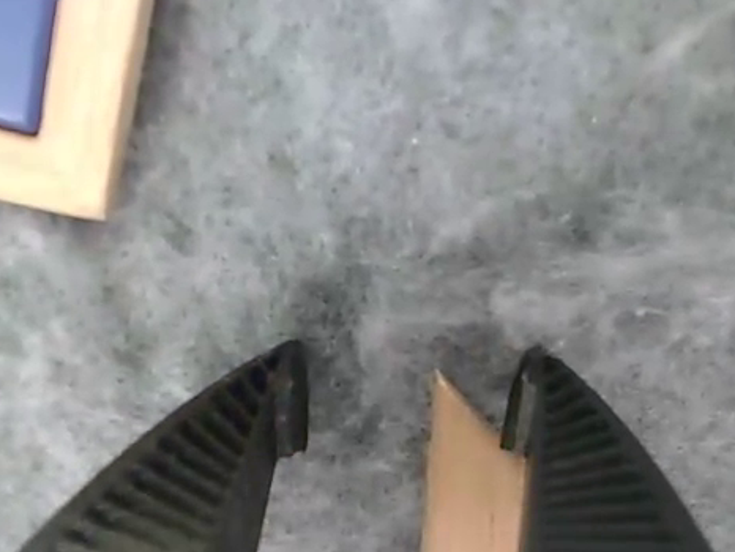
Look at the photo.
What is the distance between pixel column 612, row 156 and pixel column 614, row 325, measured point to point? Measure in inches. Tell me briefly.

It comes to 1 inch.

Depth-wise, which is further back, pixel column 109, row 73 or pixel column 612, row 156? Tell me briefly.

The more distant is pixel column 612, row 156.

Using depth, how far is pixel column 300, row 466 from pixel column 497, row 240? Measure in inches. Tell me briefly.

Estimated: 2 inches.

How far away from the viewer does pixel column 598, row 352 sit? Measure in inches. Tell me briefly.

It's roughly 5 inches from the lens.

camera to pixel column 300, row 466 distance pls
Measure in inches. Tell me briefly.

Estimated at 5 inches.

